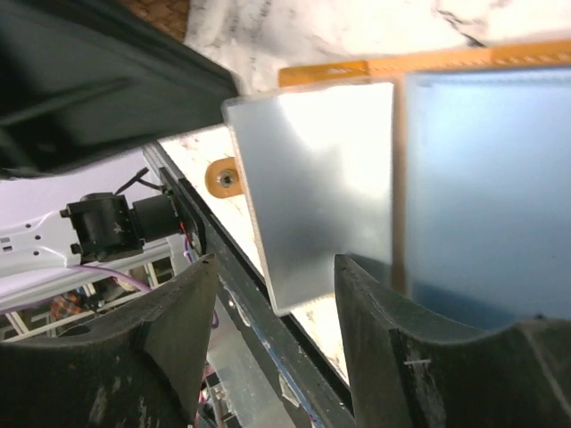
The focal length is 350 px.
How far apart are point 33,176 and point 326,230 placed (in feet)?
0.373

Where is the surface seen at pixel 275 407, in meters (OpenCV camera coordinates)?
(-0.015, 0.217, 0.394)

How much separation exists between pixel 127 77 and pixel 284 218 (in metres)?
0.073

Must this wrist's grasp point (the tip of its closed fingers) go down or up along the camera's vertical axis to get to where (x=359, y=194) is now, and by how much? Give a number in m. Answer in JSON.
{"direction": "up", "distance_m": 0.027}

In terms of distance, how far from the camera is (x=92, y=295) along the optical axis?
89.59 inches

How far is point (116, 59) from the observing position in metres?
0.112

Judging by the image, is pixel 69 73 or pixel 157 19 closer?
pixel 69 73

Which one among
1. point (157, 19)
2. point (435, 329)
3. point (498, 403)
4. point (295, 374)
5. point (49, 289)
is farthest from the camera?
point (49, 289)

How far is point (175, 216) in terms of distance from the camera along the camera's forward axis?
499 mm

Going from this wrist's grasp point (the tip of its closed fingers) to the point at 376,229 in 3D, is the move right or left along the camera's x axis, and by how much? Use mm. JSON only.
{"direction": "right", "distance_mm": 39}

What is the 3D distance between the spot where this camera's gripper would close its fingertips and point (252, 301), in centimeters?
20.8

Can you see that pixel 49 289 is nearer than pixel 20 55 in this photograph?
No

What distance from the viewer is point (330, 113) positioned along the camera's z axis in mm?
117

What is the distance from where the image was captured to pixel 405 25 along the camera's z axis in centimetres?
10.1

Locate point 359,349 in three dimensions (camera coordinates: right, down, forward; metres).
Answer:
(0.020, 0.037, 0.097)

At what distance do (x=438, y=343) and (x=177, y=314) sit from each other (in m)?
0.071

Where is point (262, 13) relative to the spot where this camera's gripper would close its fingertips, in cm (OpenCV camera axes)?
(-0.6, -11.7, 1.7)

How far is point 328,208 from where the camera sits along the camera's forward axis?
5.24 inches

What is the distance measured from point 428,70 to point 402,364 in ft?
0.249

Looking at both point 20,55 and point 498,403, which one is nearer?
point 498,403

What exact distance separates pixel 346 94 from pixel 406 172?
1.26 inches

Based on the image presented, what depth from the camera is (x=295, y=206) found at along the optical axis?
132 mm

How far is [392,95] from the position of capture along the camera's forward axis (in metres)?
0.109

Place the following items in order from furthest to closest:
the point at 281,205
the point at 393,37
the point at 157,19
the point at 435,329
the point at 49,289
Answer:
1. the point at 49,289
2. the point at 157,19
3. the point at 281,205
4. the point at 393,37
5. the point at 435,329

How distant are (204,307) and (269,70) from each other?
12.0 cm

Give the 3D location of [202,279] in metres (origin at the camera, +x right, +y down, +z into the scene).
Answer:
(-0.030, 0.022, 0.122)

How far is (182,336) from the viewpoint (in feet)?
0.326
